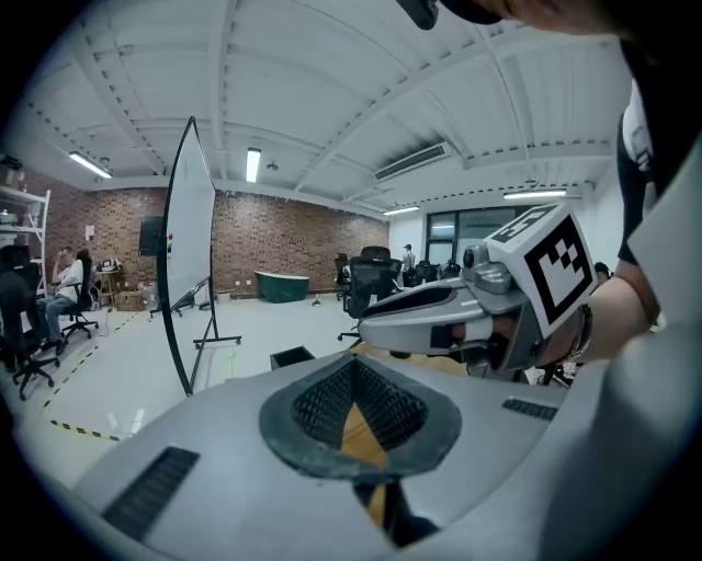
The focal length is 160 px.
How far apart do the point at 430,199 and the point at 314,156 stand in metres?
3.617

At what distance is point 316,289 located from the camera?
15.115ft

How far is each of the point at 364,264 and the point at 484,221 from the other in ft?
14.346

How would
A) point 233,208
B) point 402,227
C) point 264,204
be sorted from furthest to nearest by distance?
point 402,227
point 264,204
point 233,208

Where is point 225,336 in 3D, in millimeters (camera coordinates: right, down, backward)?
(-1680, 796, -1806)

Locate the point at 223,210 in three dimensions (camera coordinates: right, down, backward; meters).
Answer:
(-2.878, -1.475, -2.996)

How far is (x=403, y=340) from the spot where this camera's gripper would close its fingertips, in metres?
0.035

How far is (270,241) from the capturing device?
3738 mm

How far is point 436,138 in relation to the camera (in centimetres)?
189.7

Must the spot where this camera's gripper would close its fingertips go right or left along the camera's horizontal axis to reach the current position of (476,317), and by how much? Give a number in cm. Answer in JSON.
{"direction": "right", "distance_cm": 7.5}

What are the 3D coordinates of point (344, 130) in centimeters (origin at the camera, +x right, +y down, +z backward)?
(-10.9, -209.2, -191.2)

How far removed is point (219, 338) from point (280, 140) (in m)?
2.960

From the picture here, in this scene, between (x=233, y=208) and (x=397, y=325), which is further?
(x=233, y=208)

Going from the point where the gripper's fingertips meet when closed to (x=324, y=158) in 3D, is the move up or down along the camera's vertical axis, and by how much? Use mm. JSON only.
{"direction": "up", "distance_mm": 2079}

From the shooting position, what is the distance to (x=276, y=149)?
2.363m

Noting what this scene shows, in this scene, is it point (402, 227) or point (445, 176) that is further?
point (402, 227)

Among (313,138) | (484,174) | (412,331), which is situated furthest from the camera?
(484,174)

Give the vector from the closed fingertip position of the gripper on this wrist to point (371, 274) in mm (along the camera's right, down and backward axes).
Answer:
(173, -78, -1476)

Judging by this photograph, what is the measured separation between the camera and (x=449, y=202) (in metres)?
4.225

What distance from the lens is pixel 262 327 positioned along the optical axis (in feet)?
7.469

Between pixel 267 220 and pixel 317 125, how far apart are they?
8.208 feet

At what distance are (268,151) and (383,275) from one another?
3015 millimetres

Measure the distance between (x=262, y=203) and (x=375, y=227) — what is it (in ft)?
12.018

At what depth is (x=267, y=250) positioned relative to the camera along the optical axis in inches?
146.58

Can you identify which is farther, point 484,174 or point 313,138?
point 484,174

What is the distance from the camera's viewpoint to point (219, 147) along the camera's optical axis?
1.753 m

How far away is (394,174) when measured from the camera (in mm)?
2592
